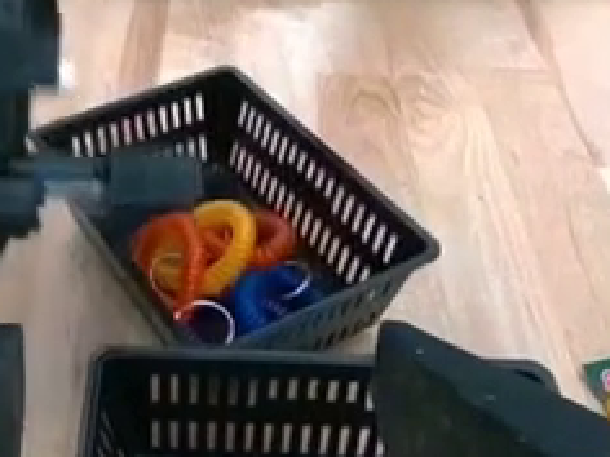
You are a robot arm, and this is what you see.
Operator: The point at (148,367) further away than the point at (600,339)? Reply YES or NO.
Robot: NO.
Operator: The point at (352,424) further away than the point at (409,47)? Reply YES or NO.
Robot: NO.
Operator: The point at (99,321) further away than the point at (593,169)? Reply YES or NO.
Robot: NO.
Operator: Please report the distance between the lens and the point at (231,138). (in cm)
Robot: 43.8 centimetres.
Operator: what's the real distance the point at (600,339) to the point at (593,169)
(in cm)
Robot: 12.0 centimetres.
Operator: Give me the direct distance from the point at (352,424) to the point at (99,321). (in cm)
Robot: 12.2 centimetres.
